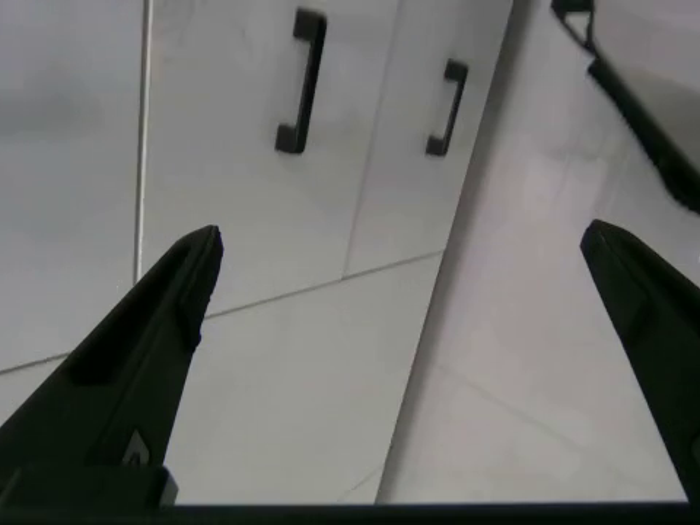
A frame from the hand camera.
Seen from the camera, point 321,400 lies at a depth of 0.520 m.
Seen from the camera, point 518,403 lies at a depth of 0.724 m.
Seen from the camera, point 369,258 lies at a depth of 0.492 m.
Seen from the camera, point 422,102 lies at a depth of 0.467 m.
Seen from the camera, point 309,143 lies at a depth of 0.381 m.
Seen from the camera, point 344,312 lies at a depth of 0.494 m.
